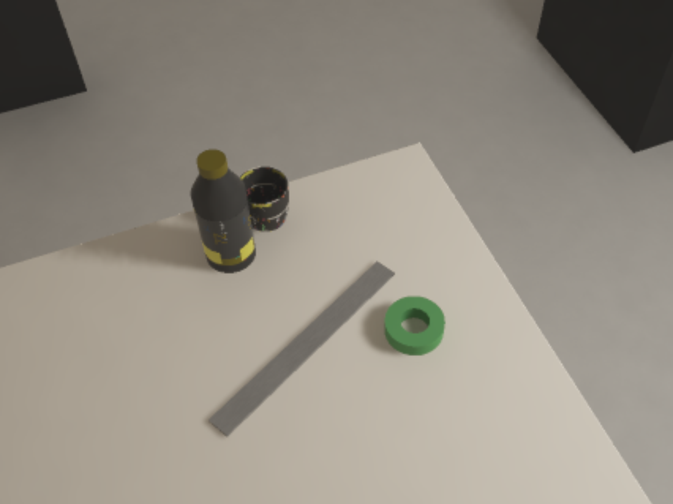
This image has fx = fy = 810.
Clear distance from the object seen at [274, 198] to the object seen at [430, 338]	17.5 centimetres
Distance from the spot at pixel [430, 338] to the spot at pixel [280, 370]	16.2 centimetres
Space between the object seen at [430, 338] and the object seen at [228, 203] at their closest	17.3 centimetres
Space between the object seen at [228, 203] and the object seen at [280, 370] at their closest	11.0 centimetres
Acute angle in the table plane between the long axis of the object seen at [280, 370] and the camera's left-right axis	48 deg
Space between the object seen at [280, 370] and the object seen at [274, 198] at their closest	12.0 centimetres
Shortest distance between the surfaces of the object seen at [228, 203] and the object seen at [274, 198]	0.9 centimetres
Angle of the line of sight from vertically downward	38 deg
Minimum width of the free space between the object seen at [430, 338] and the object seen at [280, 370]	3.1 centimetres
